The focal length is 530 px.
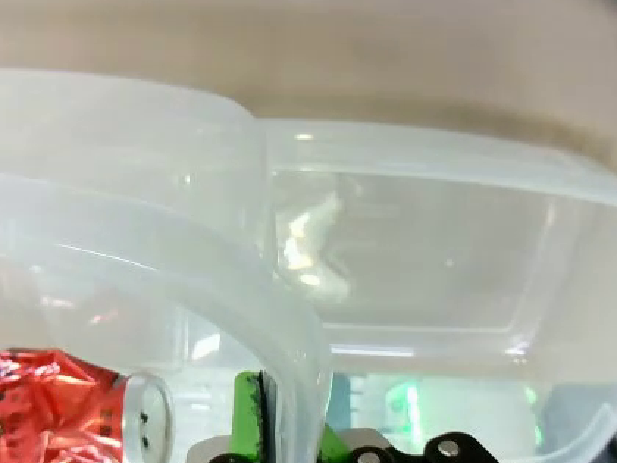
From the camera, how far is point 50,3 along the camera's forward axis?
25.0cm

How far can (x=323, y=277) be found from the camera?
34.2cm

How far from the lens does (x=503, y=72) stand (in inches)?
10.87

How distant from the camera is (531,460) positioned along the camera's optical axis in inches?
12.52

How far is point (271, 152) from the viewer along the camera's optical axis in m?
0.286

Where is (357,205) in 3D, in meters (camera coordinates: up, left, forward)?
(0.016, -0.029, 0.317)

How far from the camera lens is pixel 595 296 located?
35.3 centimetres

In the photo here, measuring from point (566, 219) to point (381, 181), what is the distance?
5.04 inches

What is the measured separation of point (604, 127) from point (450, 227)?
0.118 meters

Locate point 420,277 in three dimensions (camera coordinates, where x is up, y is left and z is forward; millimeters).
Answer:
(-29, -74, 343)

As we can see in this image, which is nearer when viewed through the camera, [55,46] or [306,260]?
[55,46]

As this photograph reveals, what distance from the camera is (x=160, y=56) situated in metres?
0.270

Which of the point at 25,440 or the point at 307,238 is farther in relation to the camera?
the point at 307,238

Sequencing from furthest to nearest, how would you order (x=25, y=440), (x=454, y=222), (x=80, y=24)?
(x=454, y=222), (x=80, y=24), (x=25, y=440)

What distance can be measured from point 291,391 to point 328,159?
0.189 m

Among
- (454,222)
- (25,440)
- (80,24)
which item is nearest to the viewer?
(25,440)

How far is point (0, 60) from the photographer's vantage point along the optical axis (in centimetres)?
26.4

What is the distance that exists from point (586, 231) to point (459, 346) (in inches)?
4.88

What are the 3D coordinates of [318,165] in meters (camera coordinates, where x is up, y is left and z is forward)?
(0.036, -0.005, 0.286)

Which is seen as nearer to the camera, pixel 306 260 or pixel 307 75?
pixel 307 75

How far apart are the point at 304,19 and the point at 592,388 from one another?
0.287 m

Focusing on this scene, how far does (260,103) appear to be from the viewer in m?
0.285

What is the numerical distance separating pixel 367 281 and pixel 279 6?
17.9cm
